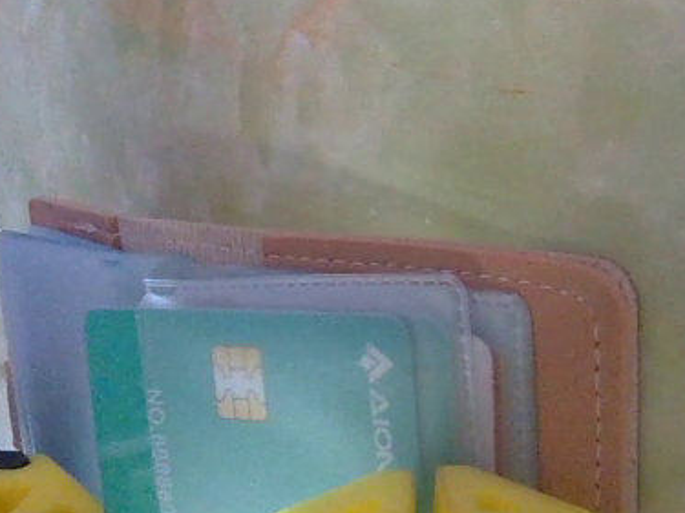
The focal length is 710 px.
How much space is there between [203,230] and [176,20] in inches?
2.01

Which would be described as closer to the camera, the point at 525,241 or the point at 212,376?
the point at 525,241

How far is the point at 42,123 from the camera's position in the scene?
26.2 cm

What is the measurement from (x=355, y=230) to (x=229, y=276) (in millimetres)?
24

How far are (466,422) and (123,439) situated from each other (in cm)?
5.8

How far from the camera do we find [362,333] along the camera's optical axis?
9.8cm

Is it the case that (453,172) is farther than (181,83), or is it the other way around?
(181,83)

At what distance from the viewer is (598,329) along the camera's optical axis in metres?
0.078

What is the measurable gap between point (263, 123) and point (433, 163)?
4.7 centimetres

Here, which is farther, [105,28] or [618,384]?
[105,28]

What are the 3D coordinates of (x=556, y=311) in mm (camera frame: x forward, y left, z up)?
(82, -25, -6)

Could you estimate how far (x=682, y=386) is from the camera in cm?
7.2

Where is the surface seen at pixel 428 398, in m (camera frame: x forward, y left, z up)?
(0.095, -0.012, -0.019)

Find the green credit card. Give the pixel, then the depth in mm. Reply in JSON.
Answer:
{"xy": [265, 424], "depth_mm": 107}

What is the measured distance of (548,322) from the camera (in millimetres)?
83

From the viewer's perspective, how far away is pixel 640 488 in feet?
0.258

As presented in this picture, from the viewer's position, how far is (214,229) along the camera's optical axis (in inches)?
5.36

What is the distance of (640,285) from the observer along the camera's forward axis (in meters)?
0.074
